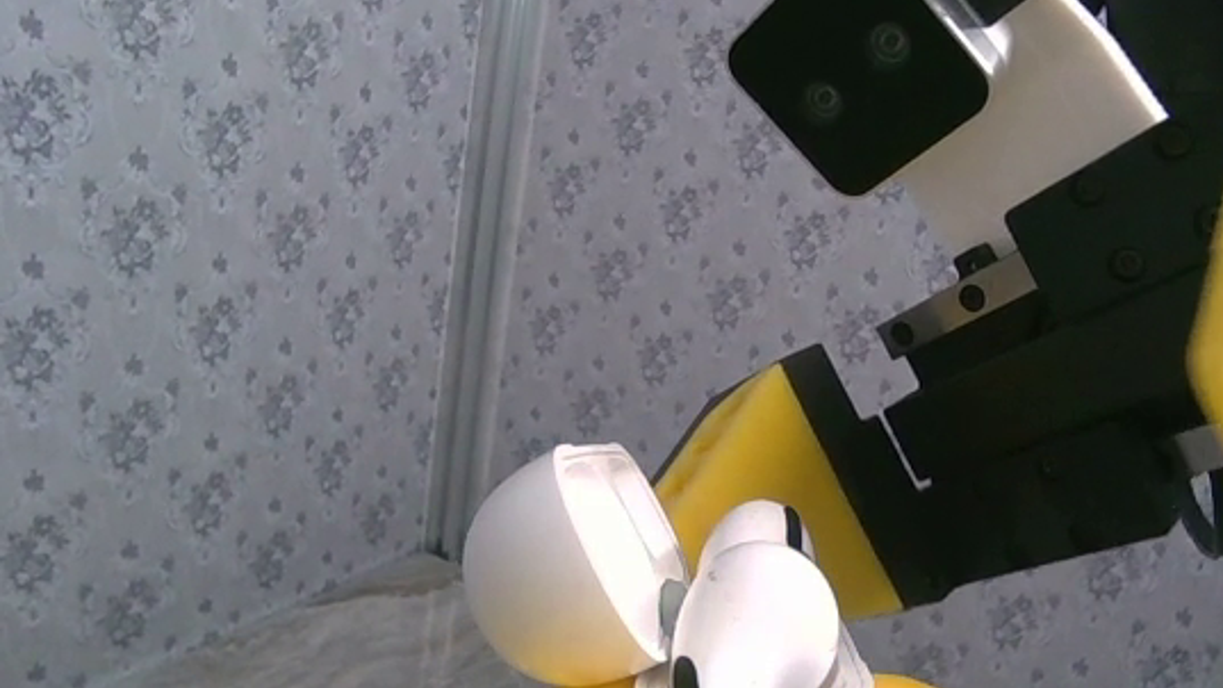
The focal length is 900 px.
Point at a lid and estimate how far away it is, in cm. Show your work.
Pixel: (575, 554)
Opposite edges: (521, 470), (625, 678)
Apparent size = sqrt((625 - 521)^2 + (678 - 470)^2) = 233 px
True size ≈ 1.9 cm
Distance = focal length * true size / apparent size = 900 * 1.9 / 233 = 7.3 cm
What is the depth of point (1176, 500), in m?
0.15
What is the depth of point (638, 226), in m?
0.78
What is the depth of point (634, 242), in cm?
78.2
